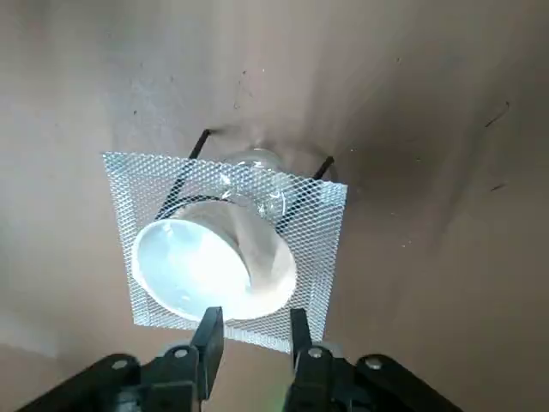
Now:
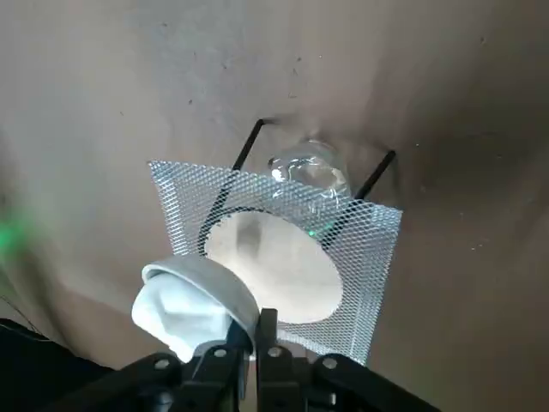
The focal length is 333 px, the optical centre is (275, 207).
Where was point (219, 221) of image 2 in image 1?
[174, 213]
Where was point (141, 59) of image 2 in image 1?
[82, 70]
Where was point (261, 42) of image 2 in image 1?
[207, 56]
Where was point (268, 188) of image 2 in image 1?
[224, 175]
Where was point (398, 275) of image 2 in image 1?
[342, 276]
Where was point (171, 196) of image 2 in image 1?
[125, 190]
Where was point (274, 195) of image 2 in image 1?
[230, 184]
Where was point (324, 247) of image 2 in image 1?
[278, 230]
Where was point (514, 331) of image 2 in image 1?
[444, 319]
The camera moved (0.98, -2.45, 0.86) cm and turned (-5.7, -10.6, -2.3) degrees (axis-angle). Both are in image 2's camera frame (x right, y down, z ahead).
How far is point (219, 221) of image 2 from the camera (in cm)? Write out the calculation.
Match in image 1: (174, 213)
Lens distortion: small
With the camera's turn undone = (174, 213) rotated by (5.7, 10.6, 2.3) degrees = (239, 177)
Parallax in y = 177 − 221 = -44 px
Pixels from centre = 177 − 207 = -30 px
Depth = (focal length × move down − pixels from centre × move ahead) ÷ parallax = (333 × (-2.45) − (-30) × 0.86) ÷ (-44) = (-815.85 − (-25.8)) ÷ (-44) = -790.05 ÷ (-44) = 18.0 cm
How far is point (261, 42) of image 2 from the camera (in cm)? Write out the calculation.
Match in image 1: (207, 56)
Lens distortion: small
With the camera's turn undone = (207, 56) rotated by (5.7, 10.6, 2.3) degrees = (275, 16)
Parallax in y = 16 − 42 = -26 px
Pixels from centre = 16 − 207 = -191 px
Depth = (focal length × move down − pixels from centre × move ahead) ÷ parallax = (333 × (-2.45) − (-191) × 0.86) ÷ (-26) = (-815.85 − (-164.26)) ÷ (-26) = -651.59 ÷ (-26) = 25.1 cm
